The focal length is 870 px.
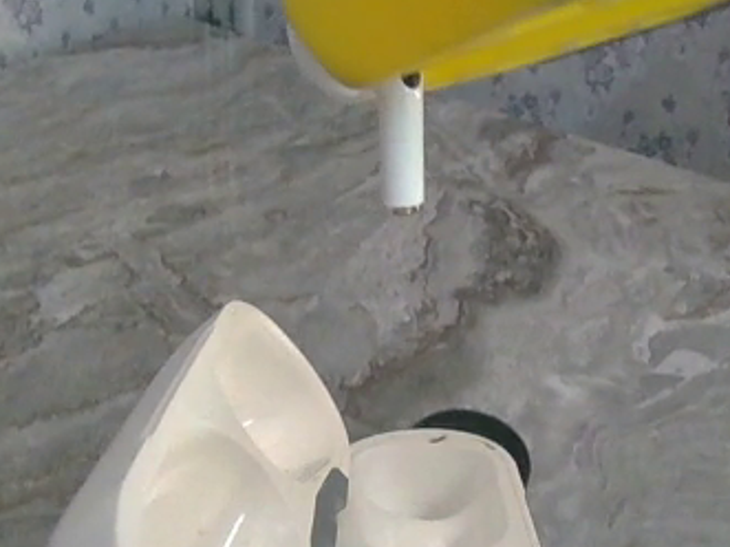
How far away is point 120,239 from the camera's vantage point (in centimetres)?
45.6

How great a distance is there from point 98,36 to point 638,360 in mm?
531

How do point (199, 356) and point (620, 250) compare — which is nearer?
point (199, 356)

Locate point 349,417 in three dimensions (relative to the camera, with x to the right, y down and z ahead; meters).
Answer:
(-0.006, 0.060, 0.358)

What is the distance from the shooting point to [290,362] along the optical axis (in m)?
0.090

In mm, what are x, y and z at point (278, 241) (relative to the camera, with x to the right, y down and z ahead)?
(-45, -16, 470)

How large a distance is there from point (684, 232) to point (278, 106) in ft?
0.946

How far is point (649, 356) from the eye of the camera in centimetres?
41.6

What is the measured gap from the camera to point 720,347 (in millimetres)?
428

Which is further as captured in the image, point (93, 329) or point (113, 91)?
point (113, 91)

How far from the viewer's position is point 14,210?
47.1 centimetres

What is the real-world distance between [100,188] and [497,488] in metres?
0.452

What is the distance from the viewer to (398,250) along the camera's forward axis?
0.475 metres

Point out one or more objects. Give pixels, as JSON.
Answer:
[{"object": "tiny white stemmed plastic earbud", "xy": [402, 148]}]

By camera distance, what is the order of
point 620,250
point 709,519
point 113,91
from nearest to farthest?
point 709,519, point 620,250, point 113,91

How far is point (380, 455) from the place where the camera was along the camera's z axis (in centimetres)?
8.8

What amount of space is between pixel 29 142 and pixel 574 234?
0.330 meters

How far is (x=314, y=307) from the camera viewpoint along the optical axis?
0.423 metres
